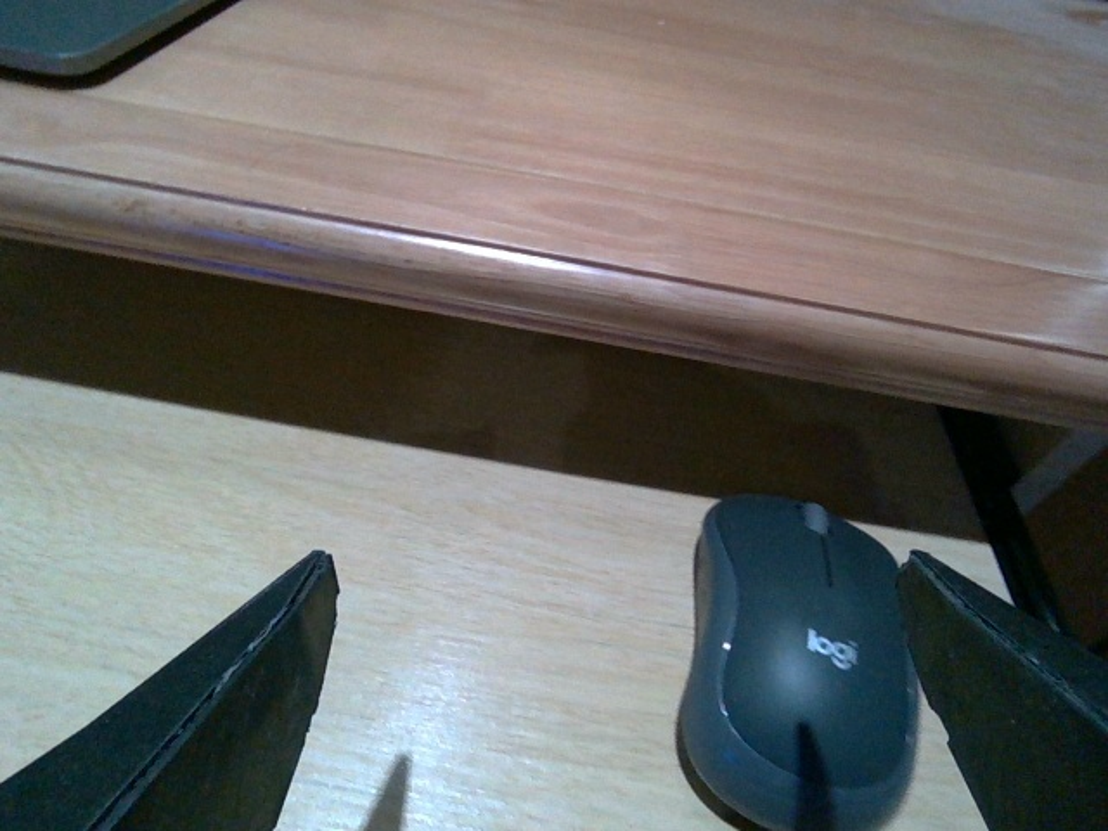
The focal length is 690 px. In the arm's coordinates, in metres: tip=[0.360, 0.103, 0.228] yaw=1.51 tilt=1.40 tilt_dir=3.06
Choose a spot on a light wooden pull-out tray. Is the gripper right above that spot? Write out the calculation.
Light wooden pull-out tray: at (262, 502)
Spot straight below the gripper: (543, 822)
Error right in the picture ≈ -0.090 m
Error up in the picture ≈ 0.086 m
Picture right, in the arm's axes = (cos(yaw), sin(yaw)) = (cos(1.51), sin(1.51)) = (0.061, 0.998)
Picture up, in the arm's axes = (-sin(yaw), cos(yaw)) = (-0.998, 0.061)
Move = error right · picture right + error up · picture up = -0.090 · (0.061, 0.998) + 0.086 · (-0.998, 0.061) = (-0.091, -0.085) m
New position = tip + move = (0.360, 0.103) + (-0.091, -0.085) = (0.269, 0.018) m
Distance to move = √((-0.091)² + (-0.085)²) = 0.125 m
Lined up (within 0.02 m)? 0.125 ≥ 0.02, so no
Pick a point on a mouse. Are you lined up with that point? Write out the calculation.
Mouse: at (800, 665)
Spot straight below the gripper: (543, 822)
Error right in the picture ≈ 0.056 m
Error up in the picture ≈ 0.023 m
Picture right, in the arm's axes = (cos(yaw), sin(yaw)) = (cos(1.51), sin(1.51)) = (0.061, 0.998)
Picture up, in the arm's axes = (-sin(yaw), cos(yaw)) = (-0.998, 0.061)
Move = error right · picture right + error up · picture up = 0.056 · (0.061, 0.998) + 0.023 · (-0.998, 0.061) = (-0.020, 0.057) m
New position = tip + move = (0.360, 0.103) + (-0.020, 0.057) = (0.340, 0.160) m
Distance to move = √((-0.020)² + 0.057²) = 0.060 m
Lined up (within 0.02 m)? 0.060 ≥ 0.02, so no
